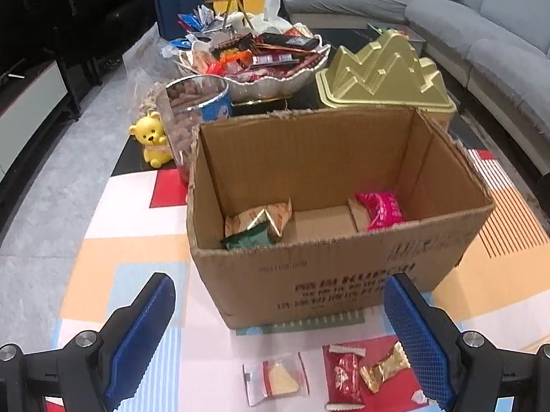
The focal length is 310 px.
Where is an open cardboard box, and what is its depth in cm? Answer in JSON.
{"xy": [332, 285], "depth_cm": 24.1}
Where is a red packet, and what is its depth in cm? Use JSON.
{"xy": [342, 375], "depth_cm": 24.1}
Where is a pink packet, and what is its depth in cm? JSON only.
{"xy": [377, 210], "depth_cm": 34.5}
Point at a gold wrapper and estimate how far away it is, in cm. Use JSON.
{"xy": [382, 365], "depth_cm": 24.8}
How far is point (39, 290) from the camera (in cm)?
75.0
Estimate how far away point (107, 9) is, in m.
1.45
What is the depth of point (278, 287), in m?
0.23
